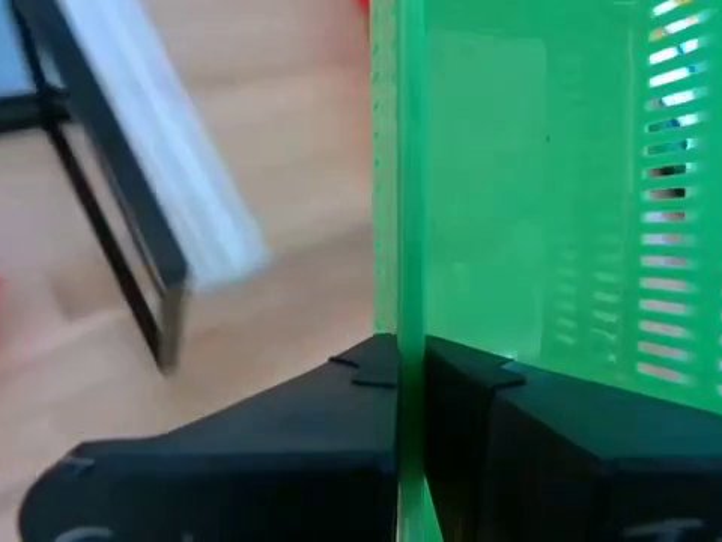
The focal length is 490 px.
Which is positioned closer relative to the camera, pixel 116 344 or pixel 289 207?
pixel 116 344

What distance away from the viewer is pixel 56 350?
30.5cm

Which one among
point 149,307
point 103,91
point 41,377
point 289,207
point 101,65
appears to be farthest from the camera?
point 289,207

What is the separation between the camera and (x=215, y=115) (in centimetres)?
41.4

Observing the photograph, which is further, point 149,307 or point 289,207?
point 289,207

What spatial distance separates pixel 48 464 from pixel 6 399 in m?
0.047

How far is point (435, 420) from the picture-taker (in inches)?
2.87

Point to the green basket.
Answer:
[399, 271]

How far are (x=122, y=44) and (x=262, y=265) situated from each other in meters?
0.185

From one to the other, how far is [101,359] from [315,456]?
0.327 m

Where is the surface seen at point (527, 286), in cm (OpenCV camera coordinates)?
(6.4, 0.6, 18.8)

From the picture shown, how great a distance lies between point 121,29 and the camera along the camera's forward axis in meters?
0.238

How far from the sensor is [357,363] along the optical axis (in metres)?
0.074

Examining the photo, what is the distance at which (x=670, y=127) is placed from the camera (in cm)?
18.5

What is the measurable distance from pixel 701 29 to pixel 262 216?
30.3 cm

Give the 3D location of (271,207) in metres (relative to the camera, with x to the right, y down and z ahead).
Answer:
(-0.074, -0.053, 0.403)

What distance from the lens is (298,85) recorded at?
46.0 centimetres

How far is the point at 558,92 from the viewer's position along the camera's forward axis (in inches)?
7.33
